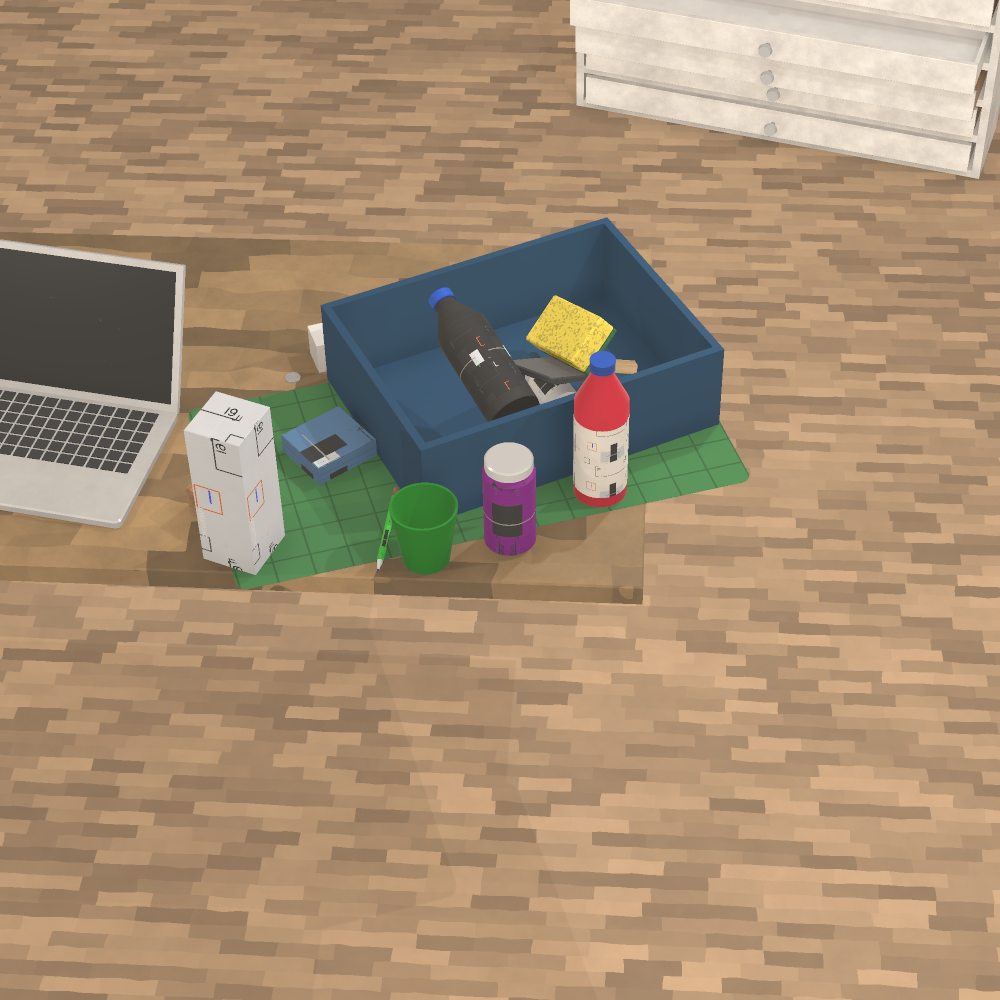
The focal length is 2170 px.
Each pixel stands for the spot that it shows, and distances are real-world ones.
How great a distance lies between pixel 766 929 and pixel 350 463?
0.971 m

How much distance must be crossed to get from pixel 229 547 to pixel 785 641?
126.2 cm

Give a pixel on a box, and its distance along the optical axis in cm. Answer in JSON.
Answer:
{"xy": [329, 445], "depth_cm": 263.2}

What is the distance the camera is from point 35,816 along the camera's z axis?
3254mm

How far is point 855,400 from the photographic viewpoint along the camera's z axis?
3.909m

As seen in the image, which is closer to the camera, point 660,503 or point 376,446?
point 376,446

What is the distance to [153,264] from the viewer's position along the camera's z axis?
265.5cm

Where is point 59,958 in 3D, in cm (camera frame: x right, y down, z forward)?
(-62.2, 64.7, 306.9)

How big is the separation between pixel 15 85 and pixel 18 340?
214.7 cm

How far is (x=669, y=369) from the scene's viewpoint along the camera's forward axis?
258.8 cm

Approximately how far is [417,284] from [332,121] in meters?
1.955

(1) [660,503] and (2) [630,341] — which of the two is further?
(1) [660,503]

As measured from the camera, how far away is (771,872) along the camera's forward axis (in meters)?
3.157

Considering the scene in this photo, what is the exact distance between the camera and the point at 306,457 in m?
2.618

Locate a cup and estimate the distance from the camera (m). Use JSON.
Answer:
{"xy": [424, 525], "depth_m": 2.534}

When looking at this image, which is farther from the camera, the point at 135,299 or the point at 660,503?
the point at 660,503

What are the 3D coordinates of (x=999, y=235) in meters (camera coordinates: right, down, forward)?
(0.978, -0.518, 4.258)

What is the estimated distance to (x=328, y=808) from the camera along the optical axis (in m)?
3.256

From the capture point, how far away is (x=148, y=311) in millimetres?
2674
